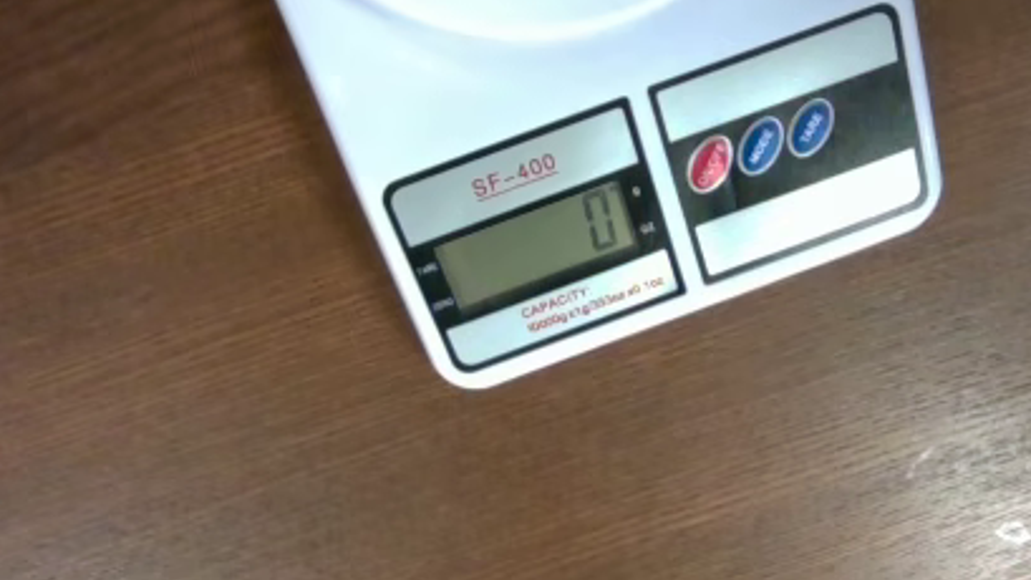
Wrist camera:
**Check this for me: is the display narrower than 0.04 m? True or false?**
true

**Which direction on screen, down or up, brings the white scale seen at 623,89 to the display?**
down

